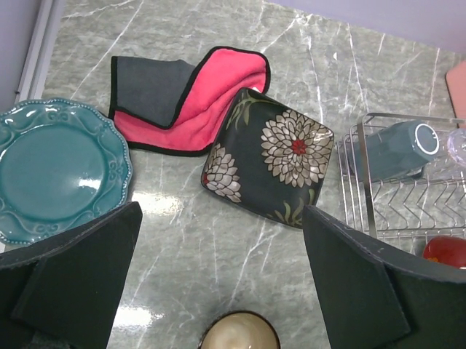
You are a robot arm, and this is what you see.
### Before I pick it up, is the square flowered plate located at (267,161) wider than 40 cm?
no

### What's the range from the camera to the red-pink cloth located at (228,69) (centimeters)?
48.0 cm

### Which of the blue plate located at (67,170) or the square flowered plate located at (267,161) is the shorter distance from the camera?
the blue plate

